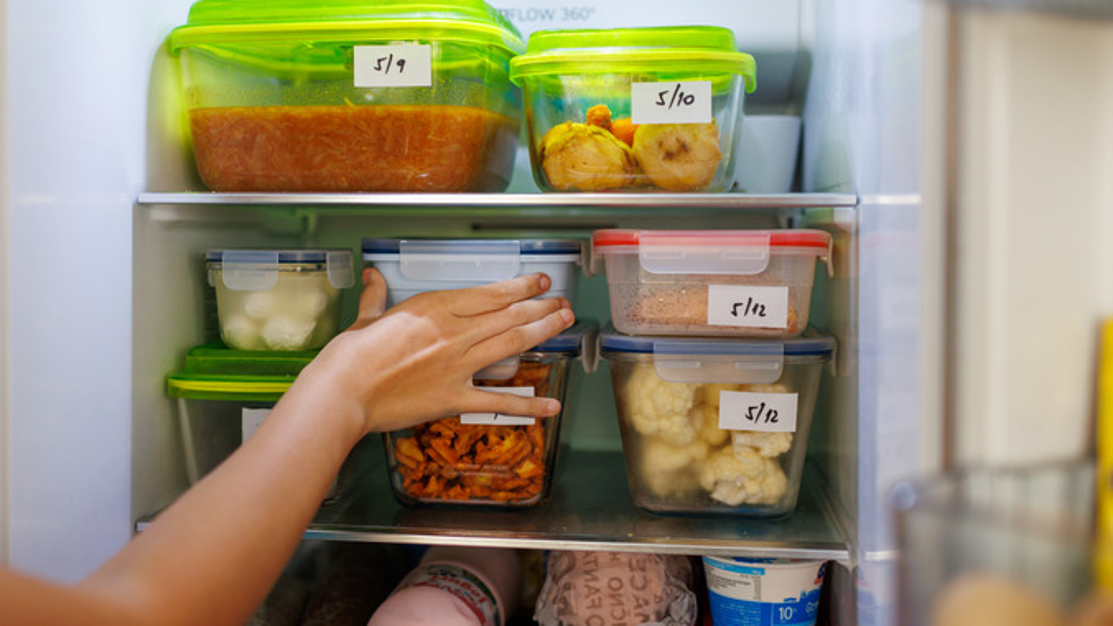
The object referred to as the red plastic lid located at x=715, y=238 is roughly 0.151 meters long.
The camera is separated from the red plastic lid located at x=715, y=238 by 0.872 meters.
